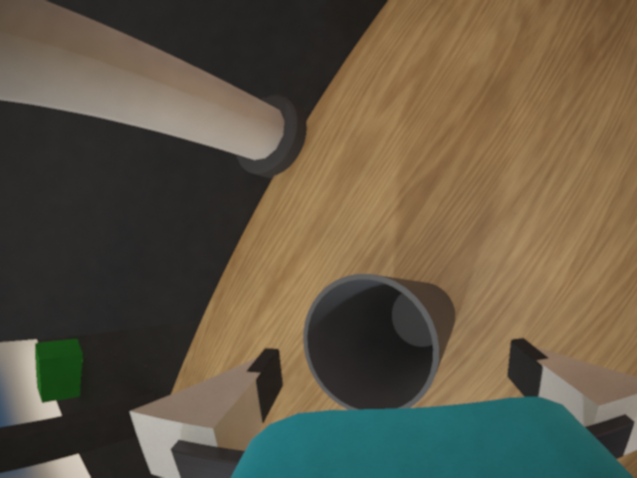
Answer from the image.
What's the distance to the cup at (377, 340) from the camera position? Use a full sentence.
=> The cup at (377, 340) sits 25.0cm from the camera.
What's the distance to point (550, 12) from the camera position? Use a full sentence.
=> Point (550, 12) sits 20.6cm from the camera.
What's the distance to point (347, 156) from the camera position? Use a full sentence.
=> Point (347, 156) sits 31.4cm from the camera.
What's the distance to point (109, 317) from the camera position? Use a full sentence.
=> Point (109, 317) sits 67.6cm from the camera.
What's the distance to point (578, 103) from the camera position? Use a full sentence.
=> Point (578, 103) sits 19.9cm from the camera.
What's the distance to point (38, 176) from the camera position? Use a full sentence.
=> Point (38, 176) sits 40.4cm from the camera.
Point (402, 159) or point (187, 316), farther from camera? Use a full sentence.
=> Ranking point (402, 159) and point (187, 316) by depth, the farther comes out as point (187, 316).
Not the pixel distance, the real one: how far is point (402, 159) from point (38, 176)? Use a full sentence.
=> The estimated distance from point (38, 176) to point (402, 159) is 53.2cm.
